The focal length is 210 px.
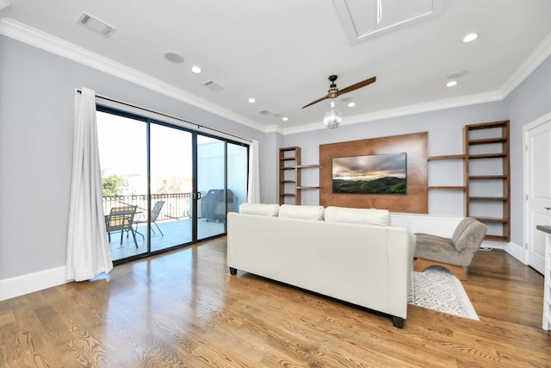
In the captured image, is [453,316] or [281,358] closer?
[281,358]

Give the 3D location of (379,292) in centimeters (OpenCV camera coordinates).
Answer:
(88, 92, 177)

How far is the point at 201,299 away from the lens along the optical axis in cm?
212

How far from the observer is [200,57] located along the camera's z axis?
274 centimetres

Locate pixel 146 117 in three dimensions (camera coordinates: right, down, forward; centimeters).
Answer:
(-206, -106, 332)

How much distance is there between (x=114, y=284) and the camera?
7.98 ft

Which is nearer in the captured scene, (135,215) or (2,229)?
(2,229)

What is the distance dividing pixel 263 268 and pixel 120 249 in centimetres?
247

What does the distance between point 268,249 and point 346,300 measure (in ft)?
3.11

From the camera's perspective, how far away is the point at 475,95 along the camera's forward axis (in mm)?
3854

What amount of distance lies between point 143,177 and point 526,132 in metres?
5.87

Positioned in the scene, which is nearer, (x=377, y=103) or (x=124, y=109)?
(x=124, y=109)

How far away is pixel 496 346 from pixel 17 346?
3.42m

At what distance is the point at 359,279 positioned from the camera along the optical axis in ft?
6.10

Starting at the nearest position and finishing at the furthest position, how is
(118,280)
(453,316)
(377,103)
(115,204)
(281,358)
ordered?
1. (281,358)
2. (453,316)
3. (118,280)
4. (115,204)
5. (377,103)

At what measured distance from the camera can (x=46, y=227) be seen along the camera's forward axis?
2.37m

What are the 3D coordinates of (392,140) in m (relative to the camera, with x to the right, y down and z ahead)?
(2.58, -0.97, 4.59)

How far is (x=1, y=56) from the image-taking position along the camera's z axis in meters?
2.11

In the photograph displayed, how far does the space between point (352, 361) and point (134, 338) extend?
5.20ft

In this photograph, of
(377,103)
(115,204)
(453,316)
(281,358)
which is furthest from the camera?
(377,103)

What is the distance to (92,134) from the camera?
8.48 feet

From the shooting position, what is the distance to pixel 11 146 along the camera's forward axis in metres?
2.17

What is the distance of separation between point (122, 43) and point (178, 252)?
310 cm
